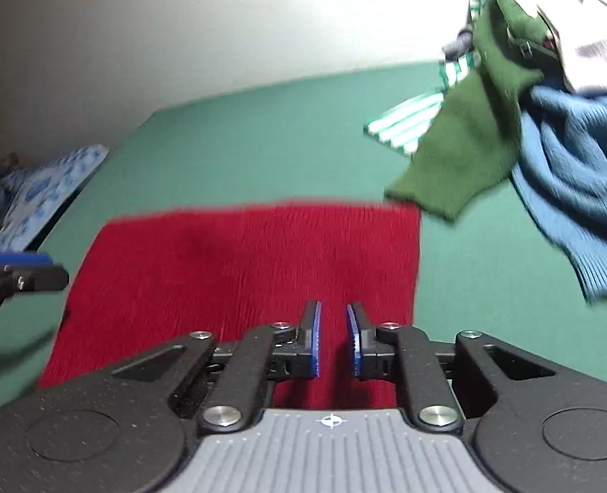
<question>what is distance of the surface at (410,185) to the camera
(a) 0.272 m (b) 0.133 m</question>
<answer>(a) 0.272 m</answer>
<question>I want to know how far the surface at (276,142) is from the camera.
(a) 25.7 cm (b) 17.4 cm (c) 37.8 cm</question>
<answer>(c) 37.8 cm</answer>
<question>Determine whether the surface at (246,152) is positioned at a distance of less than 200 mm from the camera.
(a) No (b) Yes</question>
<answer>(a) No</answer>
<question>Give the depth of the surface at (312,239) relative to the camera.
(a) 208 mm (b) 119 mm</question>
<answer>(a) 208 mm</answer>
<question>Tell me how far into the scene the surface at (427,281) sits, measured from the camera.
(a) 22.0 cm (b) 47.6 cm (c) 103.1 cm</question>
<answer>(a) 22.0 cm</answer>
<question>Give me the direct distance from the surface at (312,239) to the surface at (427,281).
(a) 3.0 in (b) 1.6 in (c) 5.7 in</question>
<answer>(a) 3.0 in</answer>
